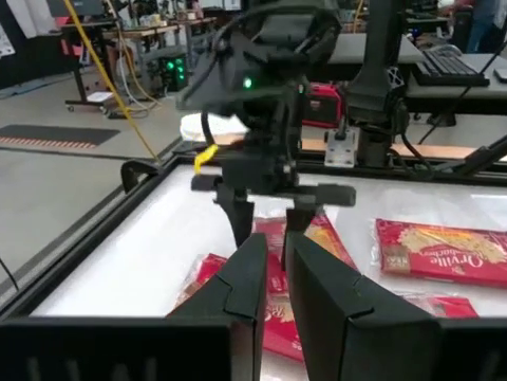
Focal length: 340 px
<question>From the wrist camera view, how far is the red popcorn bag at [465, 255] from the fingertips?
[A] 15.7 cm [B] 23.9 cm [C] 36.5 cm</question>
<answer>[C]</answer>
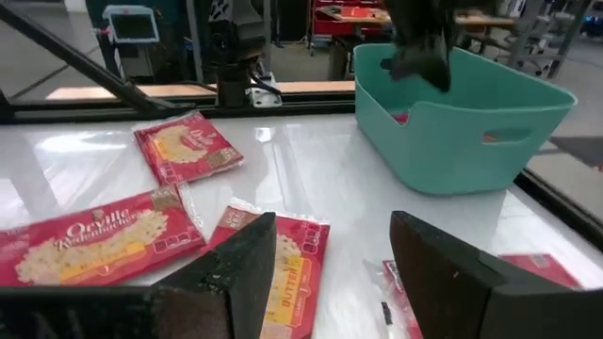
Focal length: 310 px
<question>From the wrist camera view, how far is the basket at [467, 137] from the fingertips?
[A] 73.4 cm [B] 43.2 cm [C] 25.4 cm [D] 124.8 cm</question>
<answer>[C]</answer>
